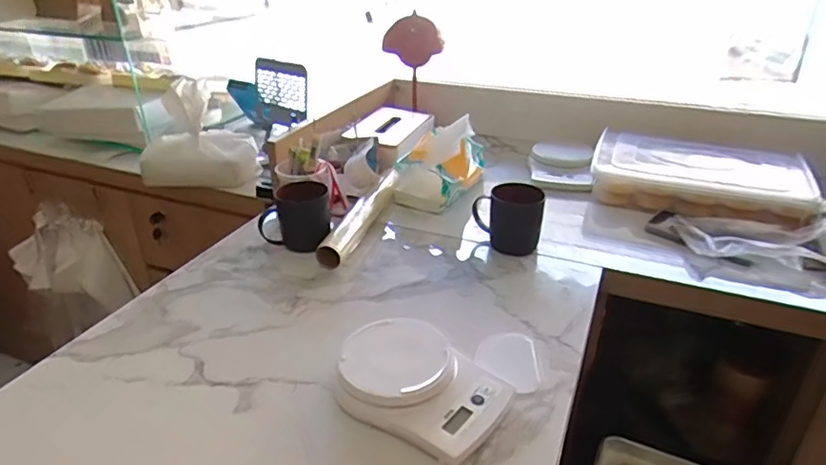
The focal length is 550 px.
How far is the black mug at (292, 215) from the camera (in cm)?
92.5
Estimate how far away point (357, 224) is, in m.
0.958
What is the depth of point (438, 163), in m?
1.034
